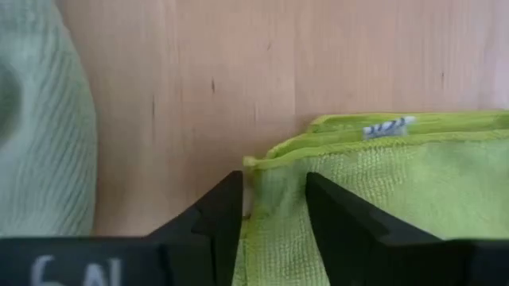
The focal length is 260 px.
<question>The cloth near <48, 137> sideways from the fingers: how far? Give it in centimetres.</question>
<answer>Left 7.5 centimetres</answer>
<question>How far in front of the end effector tip, along its axis, is the lime green towel near <430, 174>? Give it in centimetres.</question>
<answer>Roughly 0.7 centimetres</answer>
<question>How far to the side of the end effector does the lime green towel near <430, 174> lie? Give it in centimetres.</question>
<answer>Right 6.9 centimetres</answer>
<question>If I want the jaws centered on the cloth near <48, 137> vertically in the wrist view, how far up or down do I go? Give it in centimetres.</question>
<answer>Up 2.9 centimetres</answer>
<question>vertical offset of the lime green towel near <430, 174> from the tool axis in the gripper's own frame? Give it in centimetres.</question>
<answer>Up 0.3 centimetres</answer>
